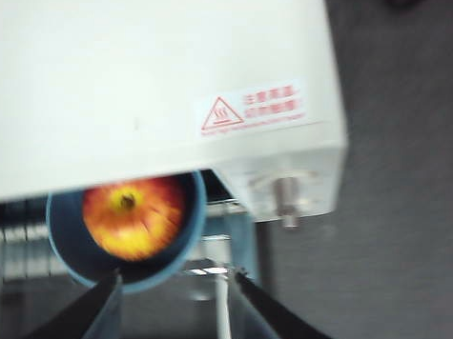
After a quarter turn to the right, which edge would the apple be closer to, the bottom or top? top
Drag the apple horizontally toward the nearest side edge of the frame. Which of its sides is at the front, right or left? left
